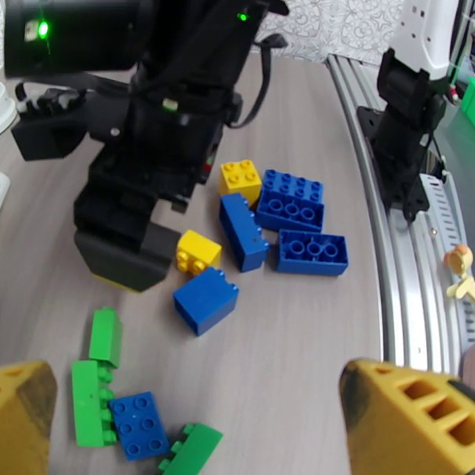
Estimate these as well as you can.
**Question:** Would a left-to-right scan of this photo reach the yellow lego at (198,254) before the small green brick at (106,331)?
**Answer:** no

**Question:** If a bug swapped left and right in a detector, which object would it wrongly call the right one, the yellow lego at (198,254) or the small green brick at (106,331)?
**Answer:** the small green brick

